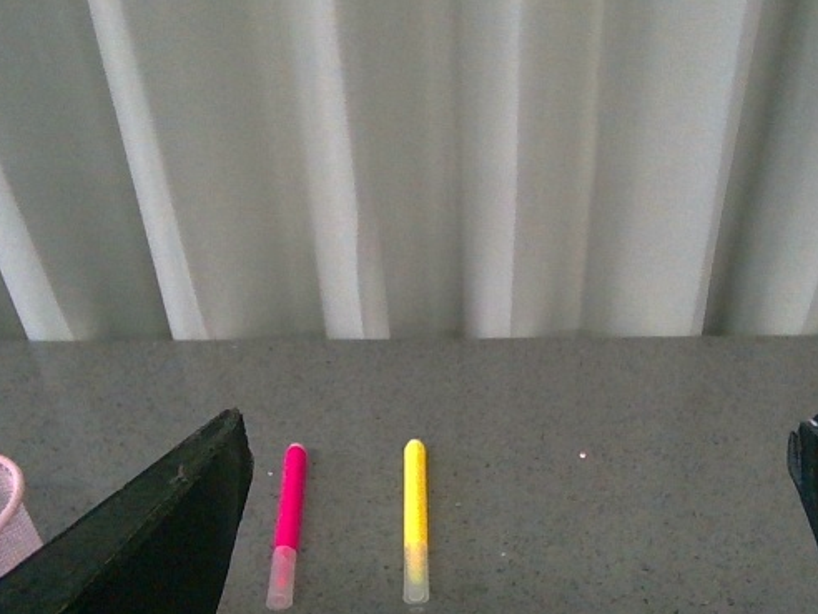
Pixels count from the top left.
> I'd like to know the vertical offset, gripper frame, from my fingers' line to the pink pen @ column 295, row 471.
down: 11.3 in
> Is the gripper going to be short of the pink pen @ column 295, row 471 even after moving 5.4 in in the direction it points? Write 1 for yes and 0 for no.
1
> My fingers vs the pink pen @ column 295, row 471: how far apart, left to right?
left: 4.9 in
